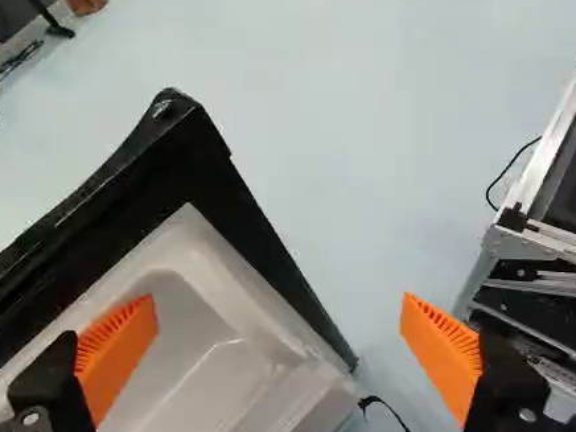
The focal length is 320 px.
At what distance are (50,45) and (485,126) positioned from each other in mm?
3390

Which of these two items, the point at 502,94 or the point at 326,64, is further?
the point at 326,64

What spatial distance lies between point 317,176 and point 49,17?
3.09 m

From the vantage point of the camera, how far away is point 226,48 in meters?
1.82

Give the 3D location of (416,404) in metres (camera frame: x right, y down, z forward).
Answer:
(0.295, 0.433, 0.703)

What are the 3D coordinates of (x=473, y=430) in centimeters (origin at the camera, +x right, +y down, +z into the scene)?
(6.9, 7.9, 11.3)

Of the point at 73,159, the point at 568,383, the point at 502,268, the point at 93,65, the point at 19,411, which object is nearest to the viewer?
the point at 19,411

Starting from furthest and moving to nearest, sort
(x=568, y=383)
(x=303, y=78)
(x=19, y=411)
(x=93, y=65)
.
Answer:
(x=93, y=65) → (x=303, y=78) → (x=568, y=383) → (x=19, y=411)

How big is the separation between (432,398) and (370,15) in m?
1.67

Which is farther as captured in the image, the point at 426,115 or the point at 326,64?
the point at 326,64

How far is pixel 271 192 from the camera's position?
1168 mm

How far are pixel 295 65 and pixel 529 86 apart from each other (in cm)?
94.6

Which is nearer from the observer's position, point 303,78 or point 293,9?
point 303,78

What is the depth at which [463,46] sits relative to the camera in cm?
129.7

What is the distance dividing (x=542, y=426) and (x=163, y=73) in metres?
2.16

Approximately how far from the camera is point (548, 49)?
1.17 metres

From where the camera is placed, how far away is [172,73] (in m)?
1.85

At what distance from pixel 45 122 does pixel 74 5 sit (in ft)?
5.11

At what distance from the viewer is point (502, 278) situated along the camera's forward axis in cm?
41.5

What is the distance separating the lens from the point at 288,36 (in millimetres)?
1697

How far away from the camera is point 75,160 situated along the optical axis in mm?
1658

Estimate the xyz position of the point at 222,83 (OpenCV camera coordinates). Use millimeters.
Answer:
(-335, -674, 1639)

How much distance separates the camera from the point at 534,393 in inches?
4.16
